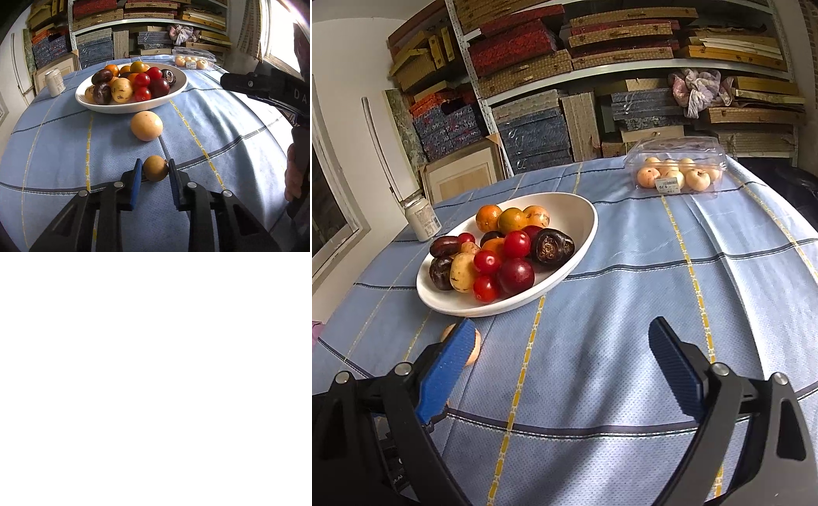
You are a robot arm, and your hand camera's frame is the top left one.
distance camera to the small round brown fruit at column 155, row 168 = 11.5 cm.
closer one (the bigger pale orange fruit at column 146, row 125, point column 204, row 68) = The bigger pale orange fruit at column 146, row 125.
camera depth of point column 254, row 144 = 15.8 cm.
point column 150, row 44 z-depth = 103.1 cm.
point column 219, row 193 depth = 7.1 cm.
